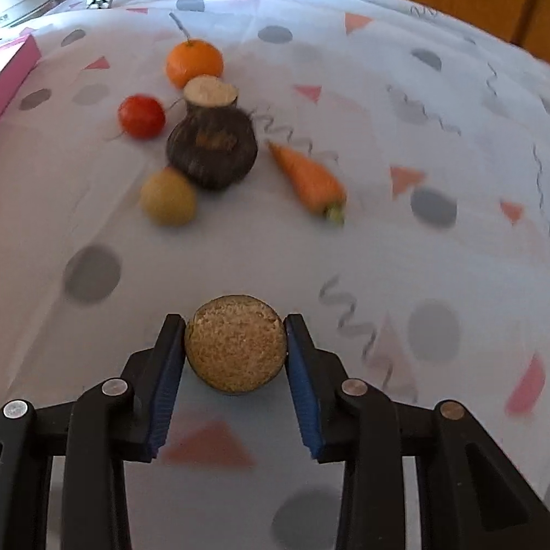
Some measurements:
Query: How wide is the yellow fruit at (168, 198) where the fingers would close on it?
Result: Roughly 2.5 cm.
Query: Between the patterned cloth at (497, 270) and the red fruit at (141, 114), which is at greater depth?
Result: The red fruit.
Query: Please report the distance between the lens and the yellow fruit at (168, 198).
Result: Roughly 15.2 cm.
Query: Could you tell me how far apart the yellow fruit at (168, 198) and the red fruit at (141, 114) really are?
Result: Roughly 6.8 cm.
